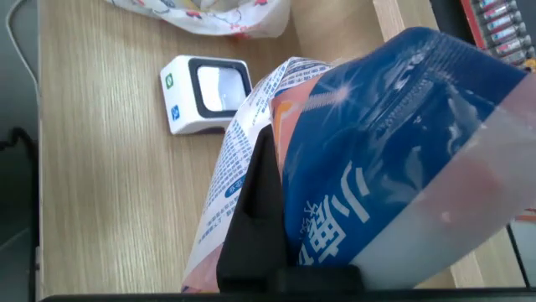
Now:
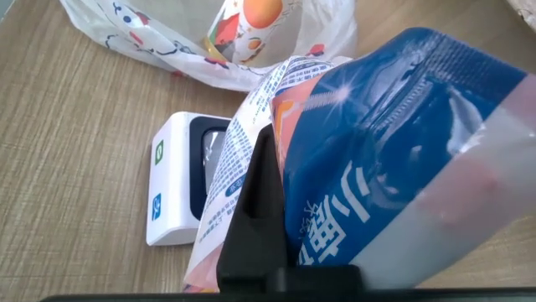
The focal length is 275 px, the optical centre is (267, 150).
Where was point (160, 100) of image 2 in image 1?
[156, 42]
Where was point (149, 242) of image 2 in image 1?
[173, 132]
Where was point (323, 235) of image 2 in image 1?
on the gripper
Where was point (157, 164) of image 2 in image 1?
[169, 88]
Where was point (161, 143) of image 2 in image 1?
[169, 75]
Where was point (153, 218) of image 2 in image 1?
[174, 119]
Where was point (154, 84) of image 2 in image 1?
[149, 30]
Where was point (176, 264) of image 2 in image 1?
[187, 145]
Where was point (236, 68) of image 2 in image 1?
[206, 16]
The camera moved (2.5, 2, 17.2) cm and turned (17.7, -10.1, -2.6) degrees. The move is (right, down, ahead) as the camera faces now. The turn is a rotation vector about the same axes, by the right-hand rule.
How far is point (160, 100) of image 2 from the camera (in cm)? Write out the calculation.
In image 1: (156, 42)
Lens distortion: small
With the camera's turn undone = (156, 42) rotated by (-17.7, 10.1, 2.6) degrees = (217, 132)
Shift in x = 217 - 160 = 57 px
Pixels from centre = 217 - 267 = -50 px
Depth = (focal length * move right - pixels from centre * move ahead) / shift = (275 * 2.5 - (-50) * 17.2) / 57 = (687.5 - (-860)) / 57 = 1547.5 / 57 = 27.1 cm
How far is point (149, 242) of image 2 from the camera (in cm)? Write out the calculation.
In image 1: (173, 132)
Lens distortion: small
With the camera's turn undone = (173, 132) rotated by (-17.7, 10.1, 2.6) degrees = (222, 214)
Shift in x = 222 - 149 = 73 px
Pixels from centre = 222 - 267 = -45 px
Depth = (focal length * move right - pixels from centre * move ahead) / shift = (275 * 2.5 - (-45) * 17.2) / 73 = (687.5 - (-774)) / 73 = 1461.5 / 73 = 20.0 cm
